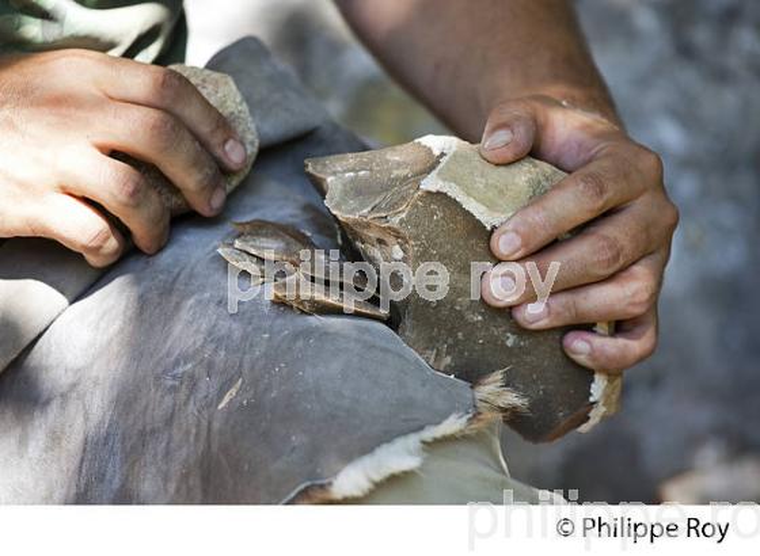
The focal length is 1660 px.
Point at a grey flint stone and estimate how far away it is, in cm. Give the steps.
Location: (456, 236)
Edge pixels: (380, 149), (565, 431)
Span in pixels = sqrt((565 - 380)^2 + (431 - 149)^2) = 337 px
Physical span: about 14.5 cm
Distance = focal length * physical span / span in pixels = 1660 * 14.5 / 337 = 71.4 cm
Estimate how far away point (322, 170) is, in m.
0.746
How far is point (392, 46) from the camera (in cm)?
94.4
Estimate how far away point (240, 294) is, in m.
0.702
